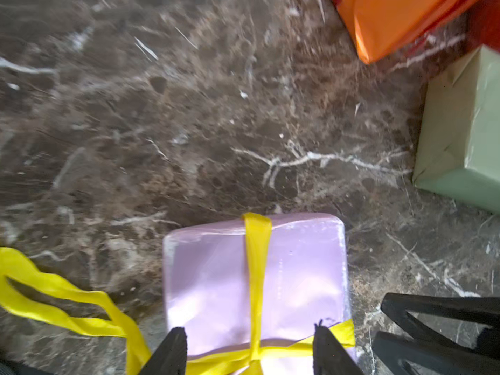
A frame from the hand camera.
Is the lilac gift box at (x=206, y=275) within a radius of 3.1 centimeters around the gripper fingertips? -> no
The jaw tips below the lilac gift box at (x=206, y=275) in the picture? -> yes
